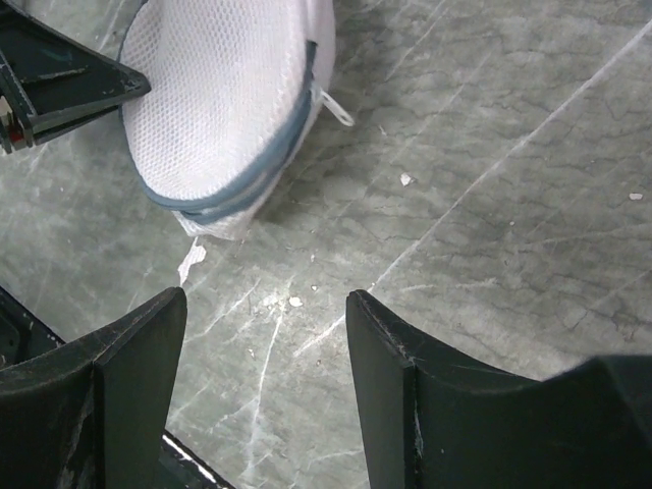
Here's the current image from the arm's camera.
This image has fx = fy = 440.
To get my fingers lined up with the bag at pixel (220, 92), which way and how far do I move sideways? In inches, please.
1.2 in to the left.
In gripper-forward terms, how far away is the bag from the tips? In inches, please.
5.8 in.
